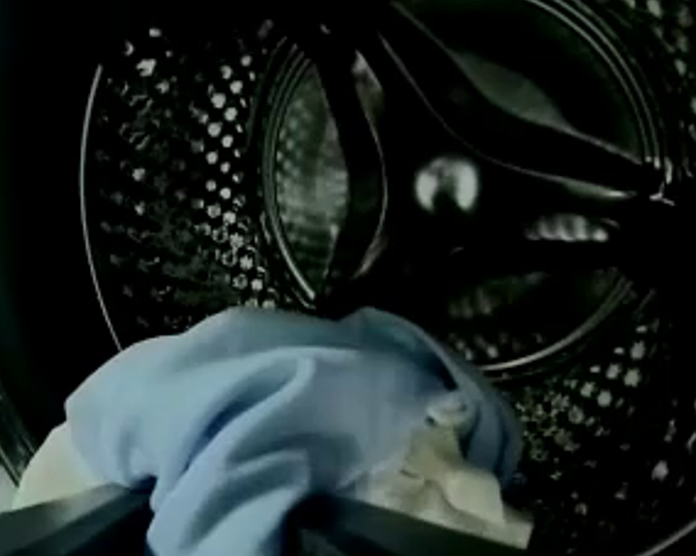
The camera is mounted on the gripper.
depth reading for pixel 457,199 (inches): 19
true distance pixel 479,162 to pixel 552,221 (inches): 4
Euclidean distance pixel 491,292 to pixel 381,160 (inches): 8
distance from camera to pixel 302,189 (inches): 21
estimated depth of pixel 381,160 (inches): 19
